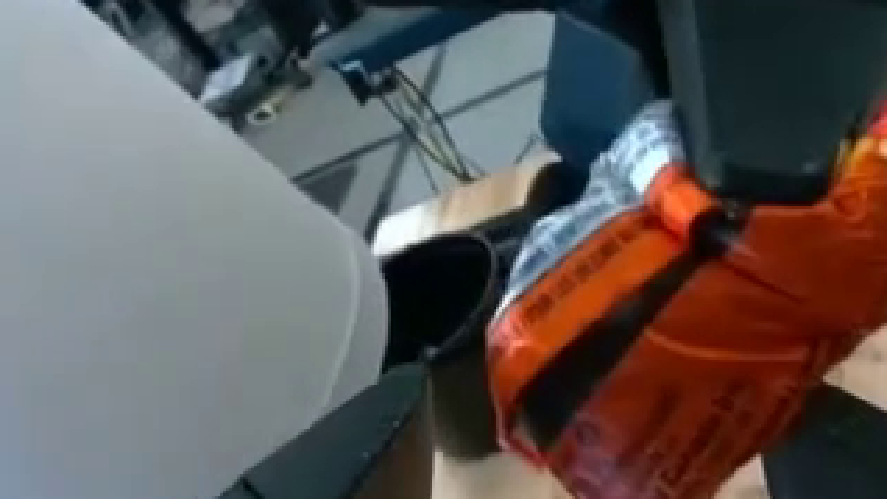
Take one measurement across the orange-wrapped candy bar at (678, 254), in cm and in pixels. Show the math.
Real size: about 3.3 cm
Edges: (593, 172), (816, 386)
Size in pixels = sqrt((816 - 593)^2 + (386 - 172)^2) = 309 px
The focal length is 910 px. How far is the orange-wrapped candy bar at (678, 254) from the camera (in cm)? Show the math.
Distance from the camera = focal length * real size / size in pixels = 910 * 3.3 / 309 = 9.7 cm
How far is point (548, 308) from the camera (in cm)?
9.4
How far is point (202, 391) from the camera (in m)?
0.260
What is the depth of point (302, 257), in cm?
30.2
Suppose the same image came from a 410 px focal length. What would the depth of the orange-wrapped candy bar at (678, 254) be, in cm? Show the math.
Distance from the camera = focal length * real size / size in pixels = 410 * 3.3 / 309 = 4.4 cm
